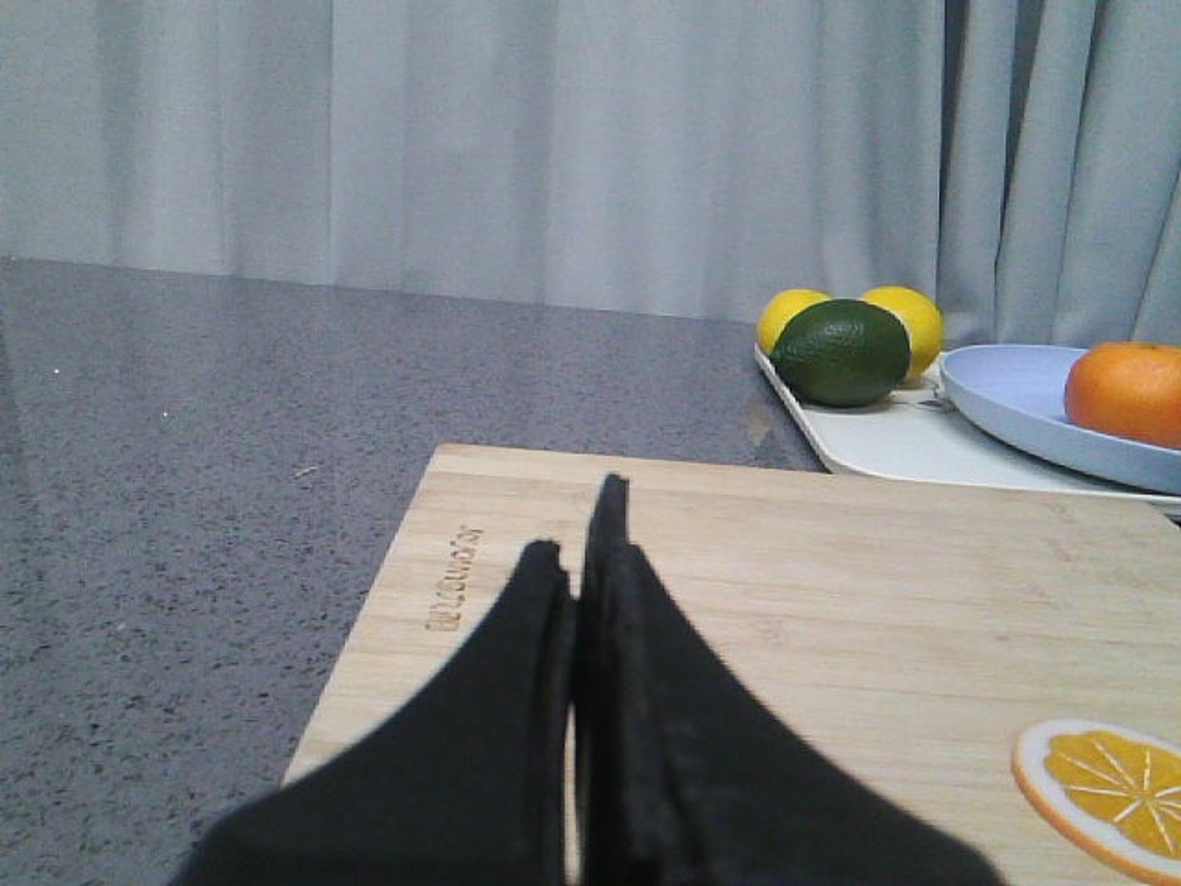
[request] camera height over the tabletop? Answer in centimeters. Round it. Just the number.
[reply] 17
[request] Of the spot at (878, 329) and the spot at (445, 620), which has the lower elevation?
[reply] spot at (445, 620)
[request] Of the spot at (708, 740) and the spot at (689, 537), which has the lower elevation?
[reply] spot at (689, 537)
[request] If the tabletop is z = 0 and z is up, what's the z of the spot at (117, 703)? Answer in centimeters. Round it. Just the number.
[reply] 0
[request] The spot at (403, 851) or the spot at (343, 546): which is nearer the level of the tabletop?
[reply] spot at (343, 546)
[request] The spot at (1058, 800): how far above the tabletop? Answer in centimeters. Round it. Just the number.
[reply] 2
